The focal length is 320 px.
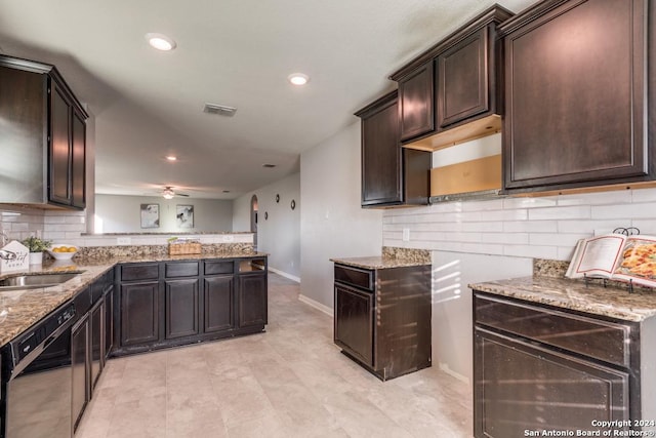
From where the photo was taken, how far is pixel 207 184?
8.67 metres

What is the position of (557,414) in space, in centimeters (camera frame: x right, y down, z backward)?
(101, 86, -141)

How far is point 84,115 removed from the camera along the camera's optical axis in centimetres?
300

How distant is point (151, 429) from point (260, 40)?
2.54m

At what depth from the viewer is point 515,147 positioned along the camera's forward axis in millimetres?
1813

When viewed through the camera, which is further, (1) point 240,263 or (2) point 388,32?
(1) point 240,263

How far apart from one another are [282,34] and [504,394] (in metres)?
2.44

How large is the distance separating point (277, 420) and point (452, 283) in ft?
5.42

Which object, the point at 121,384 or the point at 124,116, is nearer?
the point at 121,384

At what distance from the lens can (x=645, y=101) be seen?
1334 mm

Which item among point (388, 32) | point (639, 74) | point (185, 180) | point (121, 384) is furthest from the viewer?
point (185, 180)

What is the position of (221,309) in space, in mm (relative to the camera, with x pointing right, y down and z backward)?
(-1133, 963, -3428)

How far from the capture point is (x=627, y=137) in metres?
1.38

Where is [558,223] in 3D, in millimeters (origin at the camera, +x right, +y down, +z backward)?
(1397, 25, -1948)

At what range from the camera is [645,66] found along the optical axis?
4.40ft

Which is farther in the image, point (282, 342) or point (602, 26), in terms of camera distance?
point (282, 342)

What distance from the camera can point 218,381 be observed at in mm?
2539

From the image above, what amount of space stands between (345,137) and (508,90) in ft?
7.95

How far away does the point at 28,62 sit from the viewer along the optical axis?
7.07ft

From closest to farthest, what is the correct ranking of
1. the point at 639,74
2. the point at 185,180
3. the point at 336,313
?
the point at 639,74 < the point at 336,313 < the point at 185,180

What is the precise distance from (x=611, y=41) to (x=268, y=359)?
315cm

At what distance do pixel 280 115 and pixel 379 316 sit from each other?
234cm

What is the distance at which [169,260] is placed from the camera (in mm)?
3197
